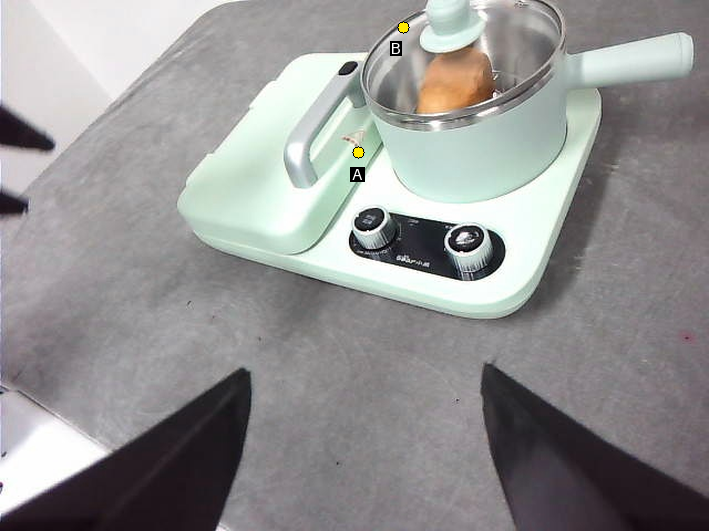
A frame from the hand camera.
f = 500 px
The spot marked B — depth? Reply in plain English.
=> Roughly 42.3 centimetres.
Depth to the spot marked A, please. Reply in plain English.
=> The camera is 46.5 centimetres from the spot marked A.
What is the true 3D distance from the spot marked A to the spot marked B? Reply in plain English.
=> Just about 11.1 centimetres.
